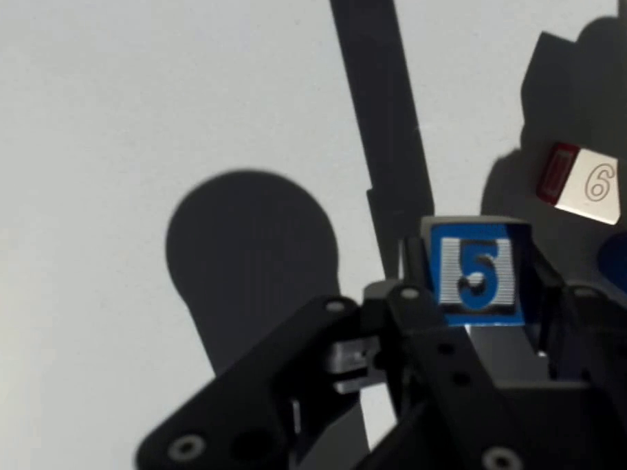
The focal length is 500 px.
the red-and-white cube located at (577, 187) width, estimated (cm): 3.5
spatial distance the red-and-white cube located at (577, 187) to the blue-faced cube located at (476, 245) (cm): 10.7
foreground pick, the red-and-white cube located at (577, 187) vs the blue-faced cube located at (476, 245): blue-faced cube
